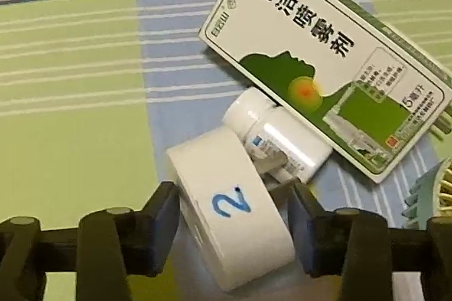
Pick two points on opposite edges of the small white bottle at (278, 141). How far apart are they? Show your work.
Real span ≈ 4.6 cm
Endpoints: (233, 103), (315, 172)
Span in pixels = √((315 − 233)² + (172 − 103)²) = 107 px
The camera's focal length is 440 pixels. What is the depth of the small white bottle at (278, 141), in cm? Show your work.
Depth = focal length × real span ÷ span in pixels = 440 × 4.6 ÷ 107 = 18.9 cm
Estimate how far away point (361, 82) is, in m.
0.18
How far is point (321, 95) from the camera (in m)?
0.19
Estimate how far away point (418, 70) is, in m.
0.17
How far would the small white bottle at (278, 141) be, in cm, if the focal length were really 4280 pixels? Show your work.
Depth = focal length × real span ÷ span in pixels = 4280 × 4.6 ÷ 107 = 184.0 cm
